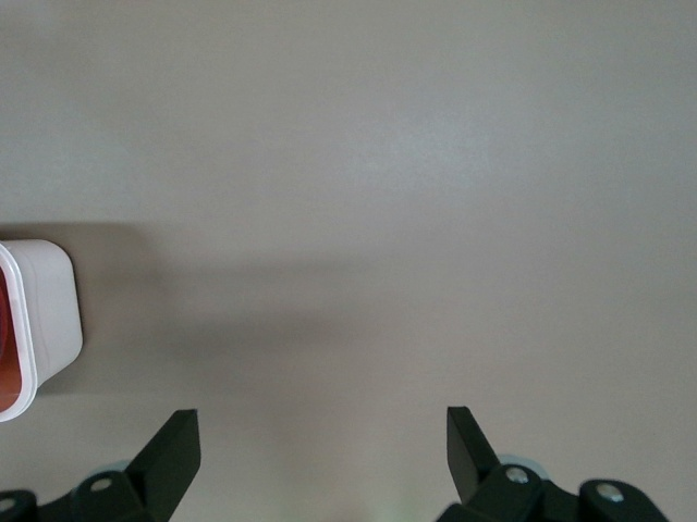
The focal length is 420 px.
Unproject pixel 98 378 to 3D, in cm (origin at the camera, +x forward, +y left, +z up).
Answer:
(65.6, 39.7, -18.3)

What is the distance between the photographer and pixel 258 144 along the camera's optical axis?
23.45 inches

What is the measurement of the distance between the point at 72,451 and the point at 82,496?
0.736 metres

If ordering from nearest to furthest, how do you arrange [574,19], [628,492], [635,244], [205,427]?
[628,492] < [574,19] < [635,244] < [205,427]

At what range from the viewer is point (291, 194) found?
0.605 metres

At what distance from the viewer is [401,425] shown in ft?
2.150

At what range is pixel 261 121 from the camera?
591 mm

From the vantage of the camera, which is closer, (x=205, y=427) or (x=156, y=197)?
(x=156, y=197)

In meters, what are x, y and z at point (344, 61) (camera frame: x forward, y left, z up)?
(0.575, 0.009, 0.276)

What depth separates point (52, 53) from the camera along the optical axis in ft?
1.915

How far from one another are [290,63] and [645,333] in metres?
0.647

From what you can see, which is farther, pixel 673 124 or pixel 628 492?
pixel 673 124

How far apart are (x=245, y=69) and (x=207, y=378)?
1.513 ft

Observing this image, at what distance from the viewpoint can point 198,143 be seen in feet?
1.961

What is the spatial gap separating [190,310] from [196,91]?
317 mm

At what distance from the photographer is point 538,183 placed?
1.945ft

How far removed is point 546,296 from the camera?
2.025ft

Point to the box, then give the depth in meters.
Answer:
(43,315), 0.536 meters
